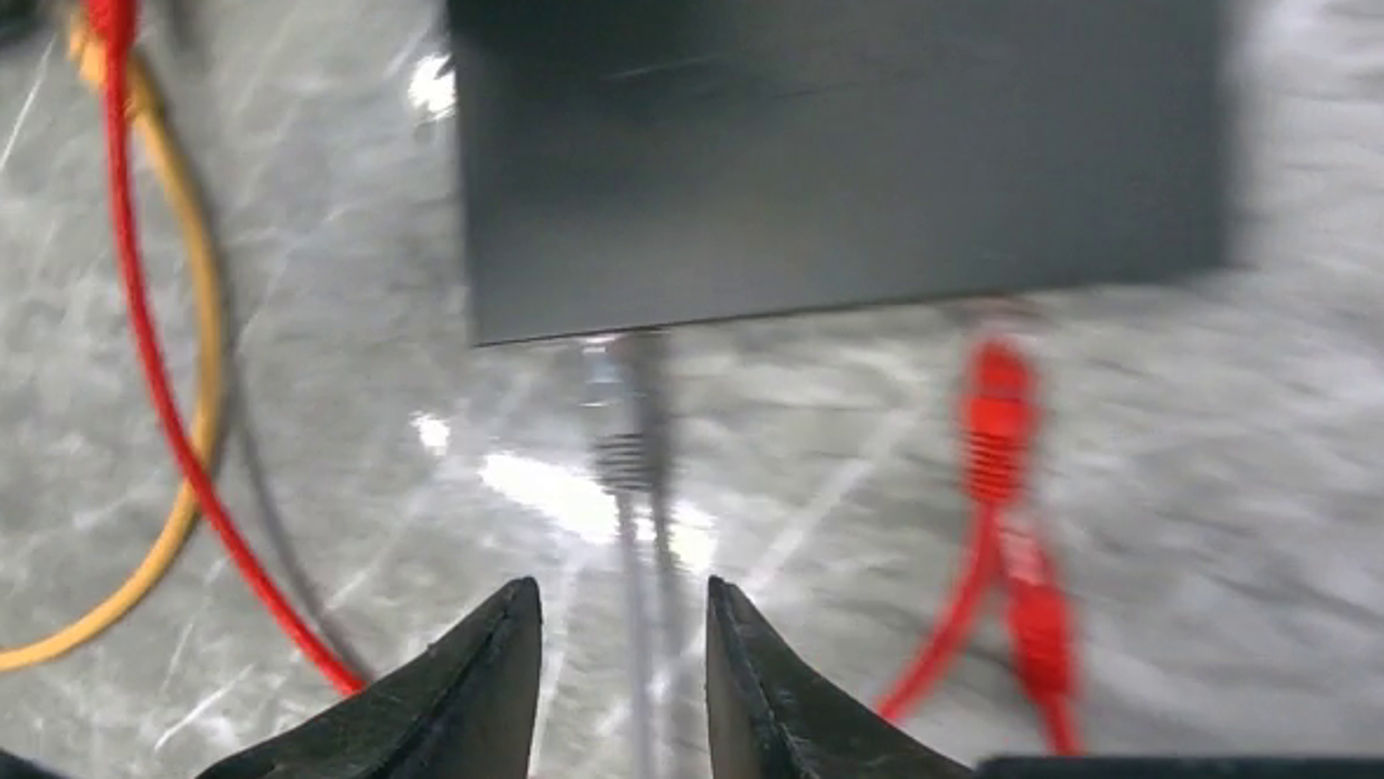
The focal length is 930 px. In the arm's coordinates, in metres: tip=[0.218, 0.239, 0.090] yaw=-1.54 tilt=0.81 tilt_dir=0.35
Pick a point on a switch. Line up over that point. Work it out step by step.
Switch: pixel (824, 118)
Where the gripper would land: (740, 524)
Gap right in the picture ~ 0.019 m
Gap up in the picture ~ 0.093 m
Picture right, in the arm's axes = (cos(yaw), sin(yaw)) = (cos(-1.54), sin(-1.54)) = (0.031, -1.000)
Picture up, in the arm's axes = (-sin(yaw), cos(yaw)) = (1.000, 0.031)
Move = gap right * picture right + gap up * picture up = 0.019 * (0.031, -1.000) + 0.093 * (1.000, 0.031) = (0.094, -0.016) m
New position = tip + move = (0.218, 0.239) + (0.094, -0.016) = (0.312, 0.223) m
Distance to move = sqrt(0.094**2 + (-0.016)**2) = 0.095 m
Lined up before the move (within 0.02 m)? 0.095 >= 0.02, so no
